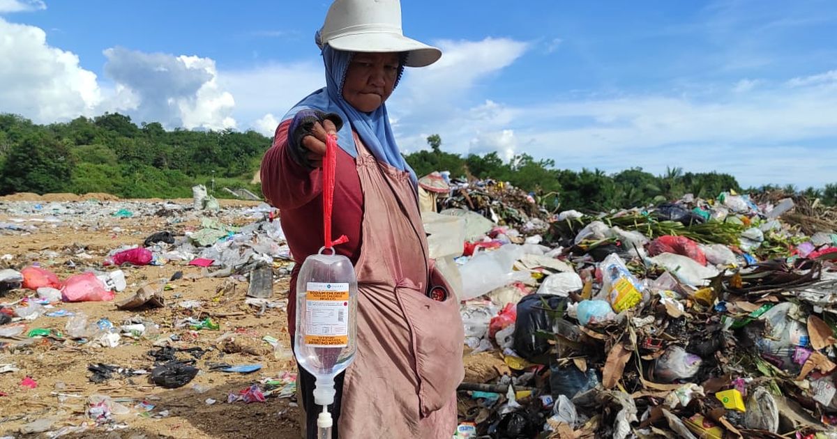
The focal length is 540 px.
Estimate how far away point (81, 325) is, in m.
4.082
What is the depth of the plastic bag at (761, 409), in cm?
226.8
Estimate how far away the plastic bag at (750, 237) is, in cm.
605.9
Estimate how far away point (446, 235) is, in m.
3.684
